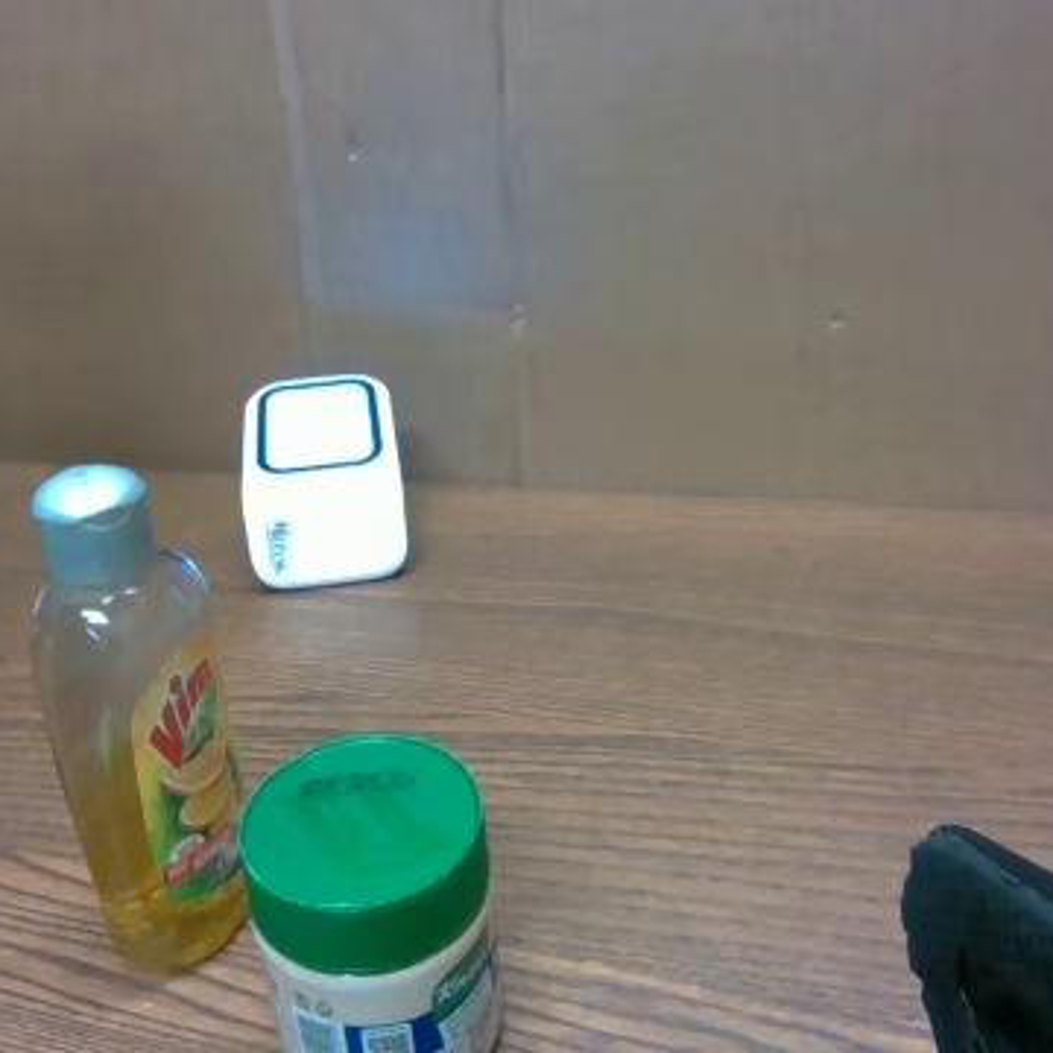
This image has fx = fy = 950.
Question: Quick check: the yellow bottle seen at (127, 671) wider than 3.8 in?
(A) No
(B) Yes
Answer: A

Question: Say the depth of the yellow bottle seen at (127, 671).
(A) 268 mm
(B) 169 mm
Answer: A

